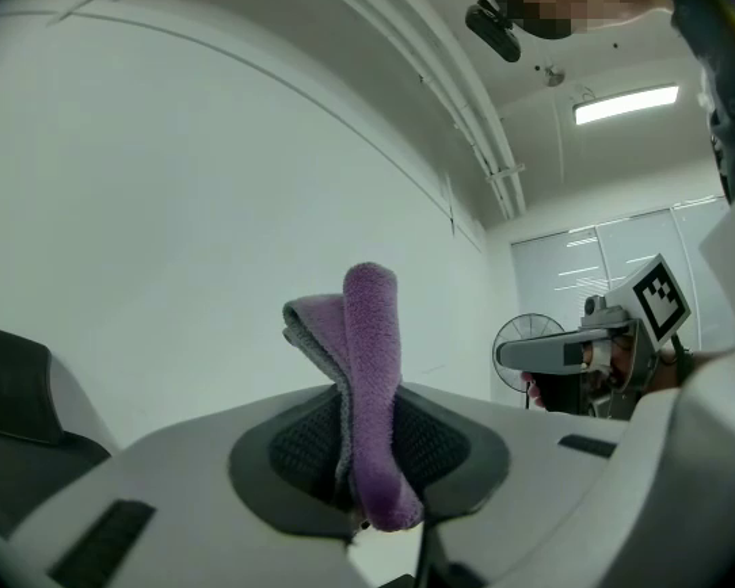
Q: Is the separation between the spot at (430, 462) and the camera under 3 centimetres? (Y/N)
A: N
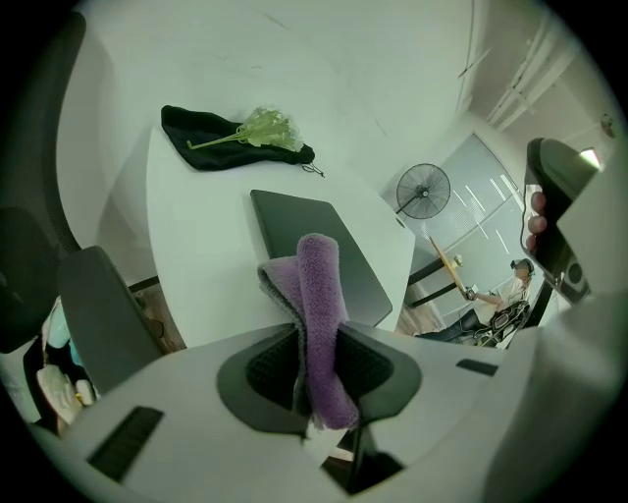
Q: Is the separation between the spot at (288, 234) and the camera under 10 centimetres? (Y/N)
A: N
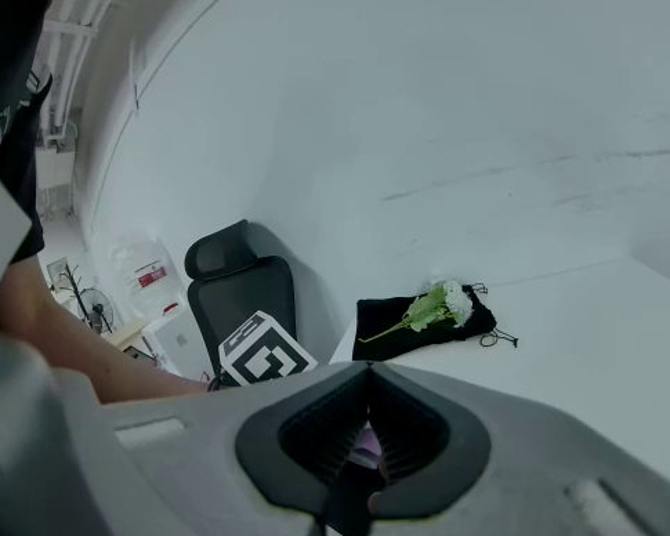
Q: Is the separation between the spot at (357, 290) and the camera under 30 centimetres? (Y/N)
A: N
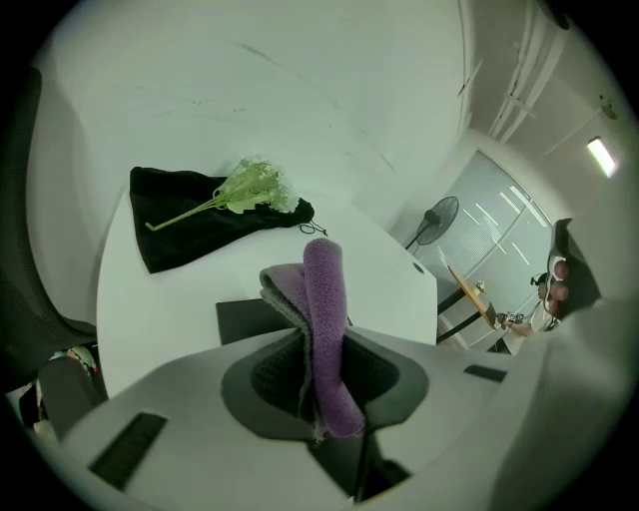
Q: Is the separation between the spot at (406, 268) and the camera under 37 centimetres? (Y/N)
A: N
